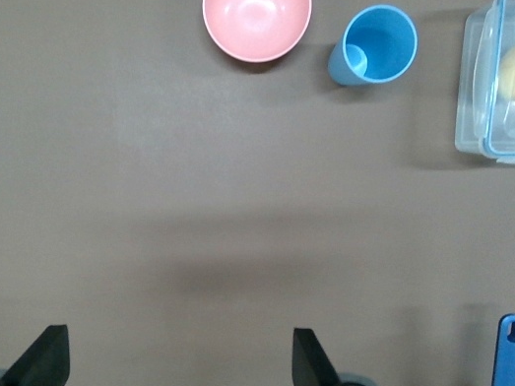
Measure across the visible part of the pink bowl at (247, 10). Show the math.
Real size ~ 13.5 cm
Edge pixels: (203, 10), (310, 10)
Apparent size = 310 - 203 = 107 px
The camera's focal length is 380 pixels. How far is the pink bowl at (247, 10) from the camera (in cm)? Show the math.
Distance = focal length * real size / apparent size = 380 * 13.5 / 107 = 47.9 cm
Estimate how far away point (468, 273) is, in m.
0.563
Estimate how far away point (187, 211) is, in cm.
55.9
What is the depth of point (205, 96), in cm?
53.9
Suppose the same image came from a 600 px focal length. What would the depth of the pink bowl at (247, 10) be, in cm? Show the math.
Distance = focal length * real size / apparent size = 600 * 13.5 / 107 = 75.7 cm
